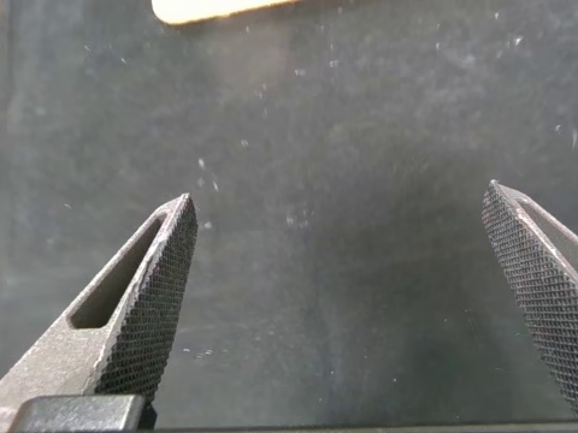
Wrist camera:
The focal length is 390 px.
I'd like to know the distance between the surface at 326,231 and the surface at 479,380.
14.5 centimeters

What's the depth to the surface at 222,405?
25.9 centimeters or so.

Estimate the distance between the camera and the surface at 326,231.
Its depth is about 30.1 centimeters.

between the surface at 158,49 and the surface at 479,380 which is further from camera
That would be the surface at 158,49.

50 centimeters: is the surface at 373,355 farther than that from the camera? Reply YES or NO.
NO.

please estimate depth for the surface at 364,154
The surface at 364,154 sits about 32.6 centimeters away.

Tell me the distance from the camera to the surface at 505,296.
26.6 centimeters.

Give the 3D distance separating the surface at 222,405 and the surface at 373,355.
Somewhere around 10.6 centimeters.

